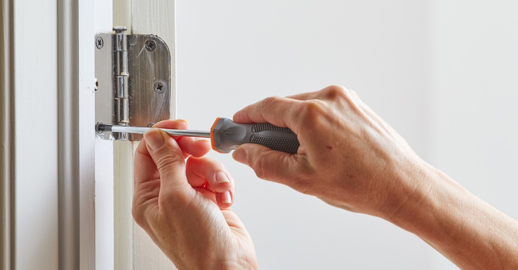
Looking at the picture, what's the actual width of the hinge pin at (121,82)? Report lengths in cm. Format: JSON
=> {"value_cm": 1.0}
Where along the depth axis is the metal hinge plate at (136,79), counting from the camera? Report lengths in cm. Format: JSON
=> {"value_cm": 36.2}
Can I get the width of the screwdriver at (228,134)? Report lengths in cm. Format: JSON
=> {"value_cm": 2.7}
